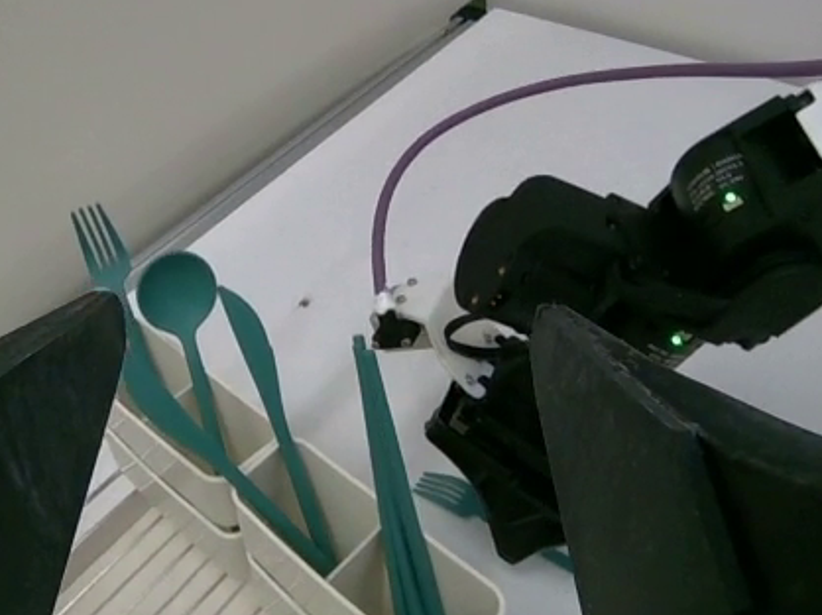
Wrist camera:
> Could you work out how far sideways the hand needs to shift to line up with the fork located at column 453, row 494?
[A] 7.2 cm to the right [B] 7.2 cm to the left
[A] 7.2 cm to the right
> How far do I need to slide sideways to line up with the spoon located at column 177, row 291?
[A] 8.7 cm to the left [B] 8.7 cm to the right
[A] 8.7 cm to the left
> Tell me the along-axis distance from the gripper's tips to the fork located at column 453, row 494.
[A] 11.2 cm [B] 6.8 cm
[A] 11.2 cm
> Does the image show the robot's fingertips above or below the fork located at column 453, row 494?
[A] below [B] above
[B] above
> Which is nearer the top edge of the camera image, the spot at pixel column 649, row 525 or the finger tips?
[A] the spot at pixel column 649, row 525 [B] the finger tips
[B] the finger tips
